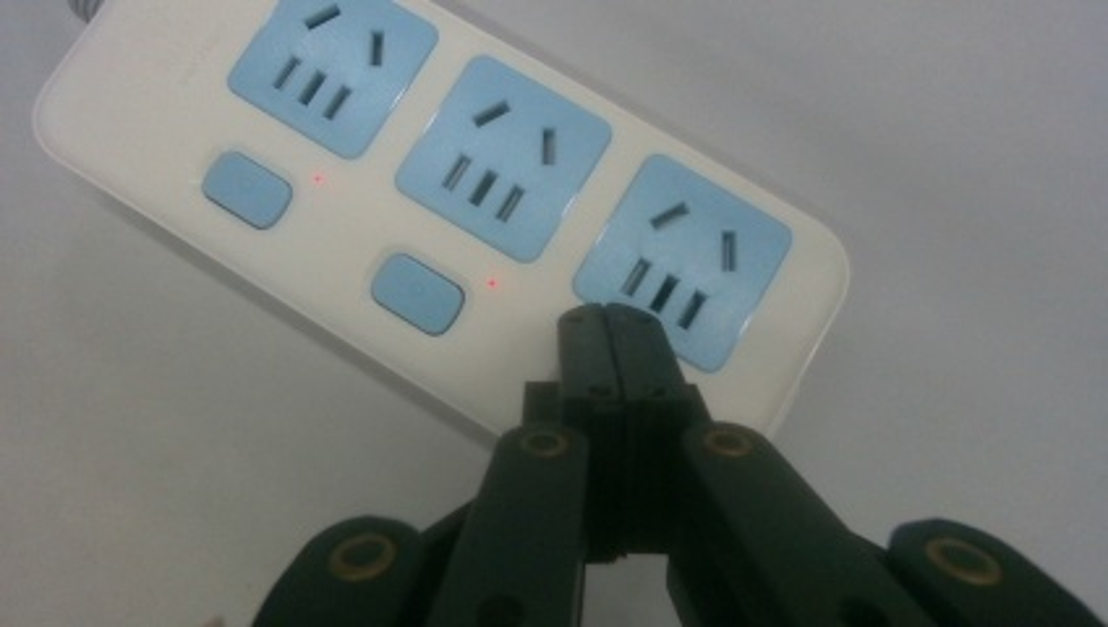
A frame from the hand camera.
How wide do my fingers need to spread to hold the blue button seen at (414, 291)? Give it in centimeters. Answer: around 1.1 centimeters
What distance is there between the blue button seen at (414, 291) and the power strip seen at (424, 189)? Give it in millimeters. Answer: around 21 millimeters
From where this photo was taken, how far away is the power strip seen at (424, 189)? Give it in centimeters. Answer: around 11.5 centimeters
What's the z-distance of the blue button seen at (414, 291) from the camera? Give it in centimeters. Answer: around 11.3 centimeters
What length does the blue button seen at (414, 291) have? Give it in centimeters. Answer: around 1.8 centimeters
